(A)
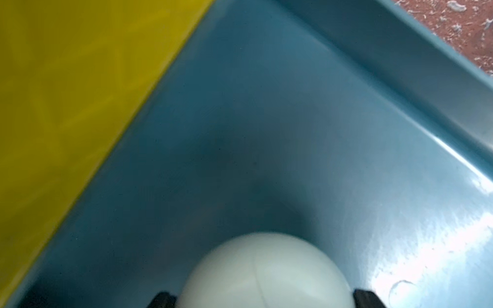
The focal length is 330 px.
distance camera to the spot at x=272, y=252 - 90 mm.
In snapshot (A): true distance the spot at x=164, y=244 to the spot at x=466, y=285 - 113 mm.
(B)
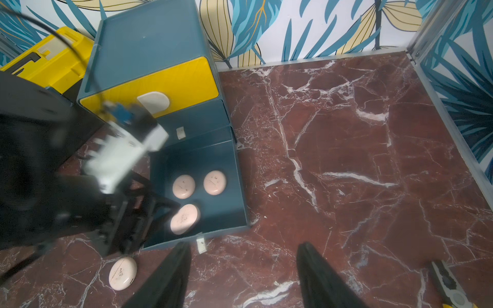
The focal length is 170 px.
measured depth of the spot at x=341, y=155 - 371 mm.
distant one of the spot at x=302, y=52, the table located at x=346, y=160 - The spot at x=302, y=52.
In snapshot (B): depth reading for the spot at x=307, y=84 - 472 mm.
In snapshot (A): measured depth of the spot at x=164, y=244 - 135 mm.
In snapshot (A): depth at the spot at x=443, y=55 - 61 mm.
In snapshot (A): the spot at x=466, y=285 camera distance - 119 mm.
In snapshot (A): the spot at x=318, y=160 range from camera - 120 mm.
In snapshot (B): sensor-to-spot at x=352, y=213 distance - 320 mm.
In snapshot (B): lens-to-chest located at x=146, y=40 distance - 276 mm.
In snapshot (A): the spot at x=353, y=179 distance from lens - 119 mm.
